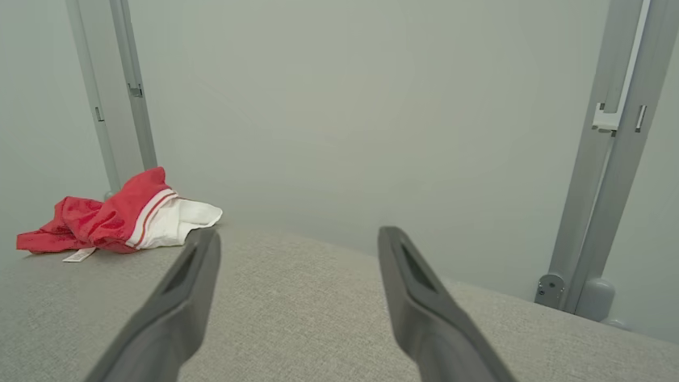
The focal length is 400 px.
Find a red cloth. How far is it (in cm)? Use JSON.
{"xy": [104, 224], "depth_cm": 43.7}
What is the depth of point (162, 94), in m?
0.92
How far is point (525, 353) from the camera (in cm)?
28.1
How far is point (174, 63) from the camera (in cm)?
87.1
